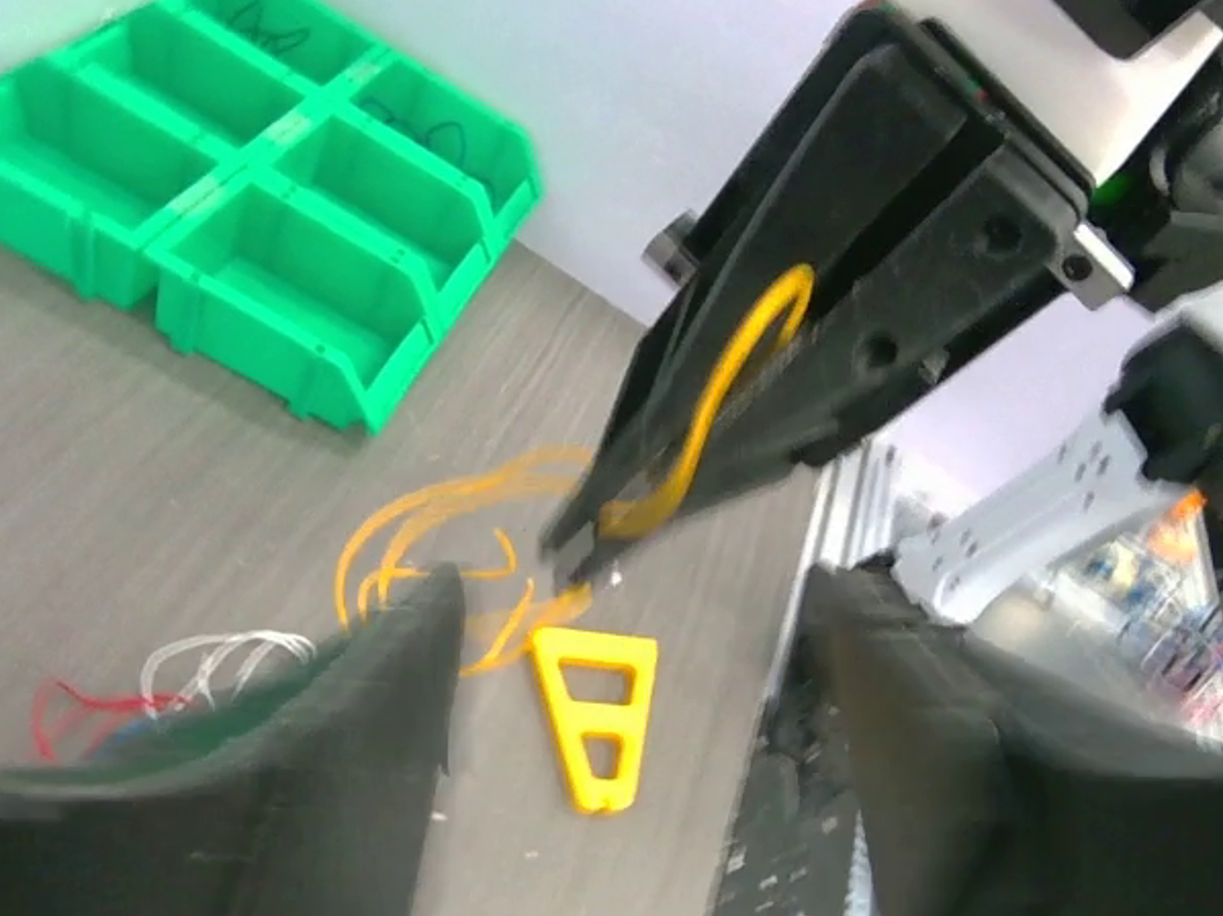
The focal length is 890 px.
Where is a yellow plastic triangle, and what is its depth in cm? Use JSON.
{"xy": [567, 649], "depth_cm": 63.0}
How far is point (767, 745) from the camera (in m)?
0.686
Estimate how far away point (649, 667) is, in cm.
65.3
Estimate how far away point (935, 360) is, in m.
0.196
